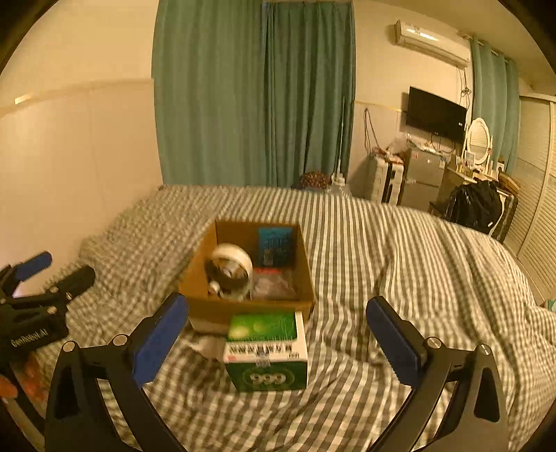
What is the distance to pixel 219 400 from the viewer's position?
0.698ft

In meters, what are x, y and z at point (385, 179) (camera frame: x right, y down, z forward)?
(0.949, -0.474, 1.692)

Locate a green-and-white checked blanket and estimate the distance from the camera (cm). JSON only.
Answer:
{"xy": [400, 250], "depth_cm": 47.4}

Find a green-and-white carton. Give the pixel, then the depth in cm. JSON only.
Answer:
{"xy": [266, 349], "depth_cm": 20.8}

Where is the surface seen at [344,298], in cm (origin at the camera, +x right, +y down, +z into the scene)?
(13.2, 12.8, 39.6)

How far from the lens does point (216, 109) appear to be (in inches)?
47.06

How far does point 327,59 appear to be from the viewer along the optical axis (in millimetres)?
1683

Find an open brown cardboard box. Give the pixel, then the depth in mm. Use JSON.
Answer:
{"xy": [243, 306], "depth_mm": 257}

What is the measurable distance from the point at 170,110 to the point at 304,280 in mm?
1014

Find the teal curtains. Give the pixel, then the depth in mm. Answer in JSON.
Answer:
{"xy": [257, 94], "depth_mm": 1812}

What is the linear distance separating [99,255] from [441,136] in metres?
2.716

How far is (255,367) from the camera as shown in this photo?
0.197 metres

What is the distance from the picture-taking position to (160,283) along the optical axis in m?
0.397

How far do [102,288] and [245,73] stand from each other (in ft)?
6.016

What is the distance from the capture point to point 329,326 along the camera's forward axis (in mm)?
341

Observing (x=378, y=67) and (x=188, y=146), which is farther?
(x=378, y=67)

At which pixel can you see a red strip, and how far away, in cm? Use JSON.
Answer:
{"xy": [268, 271], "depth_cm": 38.6}

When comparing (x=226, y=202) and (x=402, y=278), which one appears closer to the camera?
(x=402, y=278)

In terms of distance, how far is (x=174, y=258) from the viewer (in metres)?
0.469

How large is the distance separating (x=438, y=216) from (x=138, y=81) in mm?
1947

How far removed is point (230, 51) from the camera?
1.120 meters

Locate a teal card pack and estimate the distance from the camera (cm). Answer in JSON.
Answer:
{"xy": [276, 245], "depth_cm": 45.4}

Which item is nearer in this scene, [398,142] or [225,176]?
[225,176]
